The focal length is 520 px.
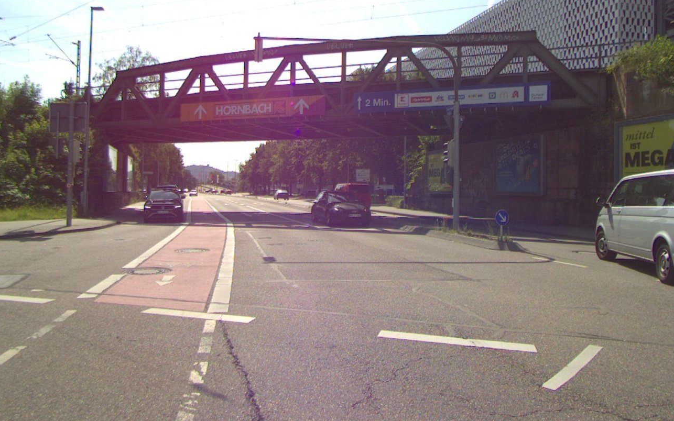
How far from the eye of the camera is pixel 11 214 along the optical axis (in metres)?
20.1

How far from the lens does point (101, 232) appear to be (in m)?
16.2

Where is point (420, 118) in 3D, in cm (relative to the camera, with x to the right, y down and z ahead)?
(474, -512, 2969)

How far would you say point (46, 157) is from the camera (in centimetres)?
2661

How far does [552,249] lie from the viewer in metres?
13.7

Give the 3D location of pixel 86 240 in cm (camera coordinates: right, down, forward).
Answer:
(-694, 80, 1391)

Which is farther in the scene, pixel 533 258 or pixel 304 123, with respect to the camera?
pixel 304 123

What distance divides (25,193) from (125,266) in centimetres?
1816

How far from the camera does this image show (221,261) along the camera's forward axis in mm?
10643

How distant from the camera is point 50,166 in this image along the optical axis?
2662 centimetres

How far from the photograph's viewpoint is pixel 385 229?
1858 cm

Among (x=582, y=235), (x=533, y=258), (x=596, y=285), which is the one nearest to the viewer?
(x=596, y=285)

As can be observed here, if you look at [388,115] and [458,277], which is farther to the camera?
[388,115]

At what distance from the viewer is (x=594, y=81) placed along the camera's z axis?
2279 cm

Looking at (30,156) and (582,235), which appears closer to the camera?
(582,235)

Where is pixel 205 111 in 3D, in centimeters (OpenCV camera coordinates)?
(-750, -538, 2865)

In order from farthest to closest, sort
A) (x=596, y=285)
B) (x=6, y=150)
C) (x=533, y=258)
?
(x=6, y=150) → (x=533, y=258) → (x=596, y=285)

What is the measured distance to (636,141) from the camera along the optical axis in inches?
778

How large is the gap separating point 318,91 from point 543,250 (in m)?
15.9

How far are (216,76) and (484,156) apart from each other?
16.0 m

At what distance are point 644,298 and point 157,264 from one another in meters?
8.26

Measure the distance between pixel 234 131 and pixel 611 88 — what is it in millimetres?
25523

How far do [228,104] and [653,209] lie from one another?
22.6 m
